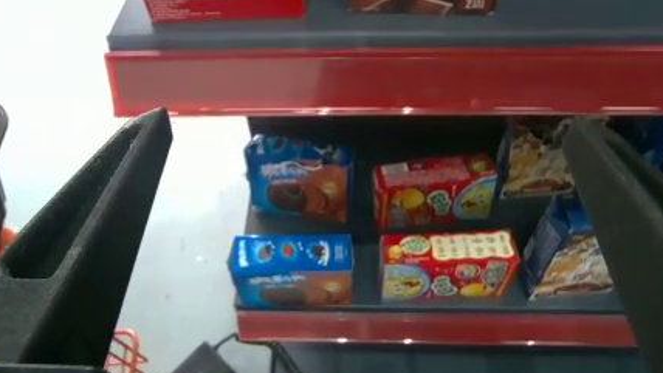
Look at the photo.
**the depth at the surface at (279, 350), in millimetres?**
929 millimetres

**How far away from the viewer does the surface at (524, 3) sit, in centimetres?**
29 centimetres

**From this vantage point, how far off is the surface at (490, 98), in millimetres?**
290 millimetres

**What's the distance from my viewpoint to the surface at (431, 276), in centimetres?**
55 centimetres

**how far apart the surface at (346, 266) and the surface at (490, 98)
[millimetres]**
282 millimetres

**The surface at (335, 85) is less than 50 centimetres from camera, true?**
yep

